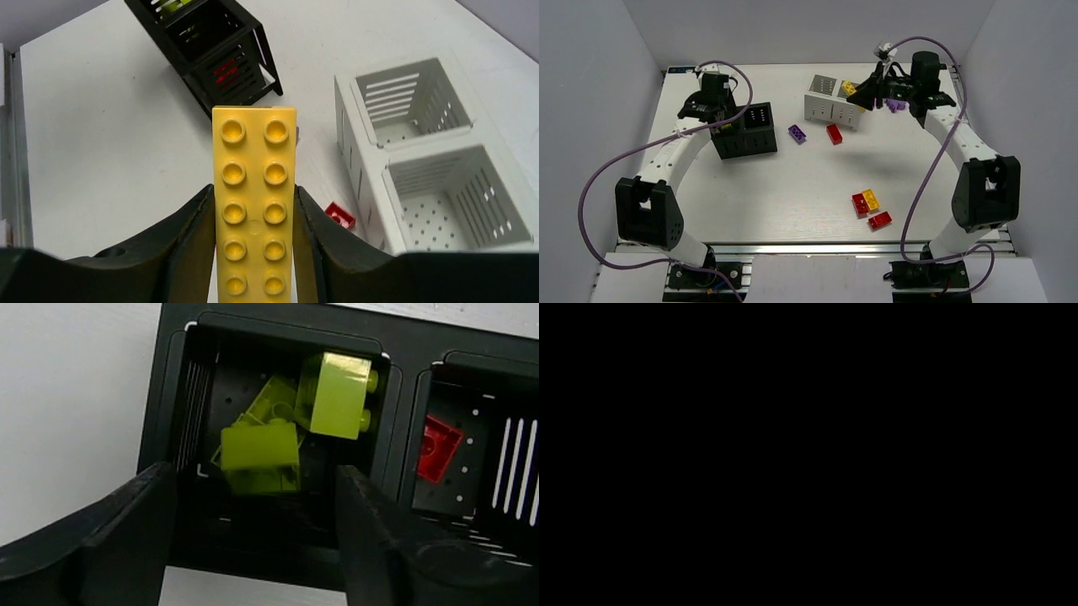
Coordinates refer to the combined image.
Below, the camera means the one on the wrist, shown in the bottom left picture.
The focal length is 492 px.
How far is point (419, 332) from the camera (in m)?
0.18
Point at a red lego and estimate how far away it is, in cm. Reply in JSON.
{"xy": [438, 449], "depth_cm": 27.6}
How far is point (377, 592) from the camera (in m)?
0.09
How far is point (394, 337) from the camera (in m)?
0.18
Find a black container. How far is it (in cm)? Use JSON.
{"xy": [293, 306], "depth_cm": 18.1}
